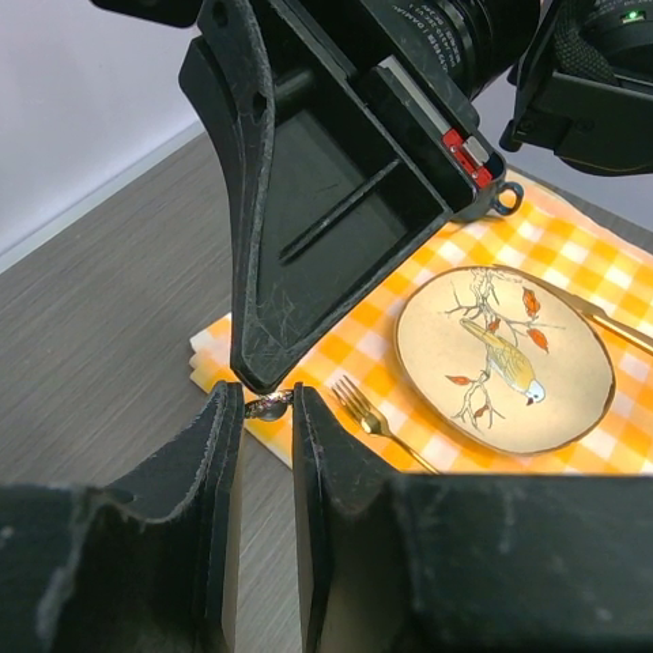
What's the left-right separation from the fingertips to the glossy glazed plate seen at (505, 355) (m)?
right 0.220 m

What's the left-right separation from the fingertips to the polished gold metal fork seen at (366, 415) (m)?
right 0.082 m

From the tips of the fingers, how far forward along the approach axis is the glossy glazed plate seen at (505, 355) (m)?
0.220 m

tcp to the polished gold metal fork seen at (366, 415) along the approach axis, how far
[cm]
16.0 cm

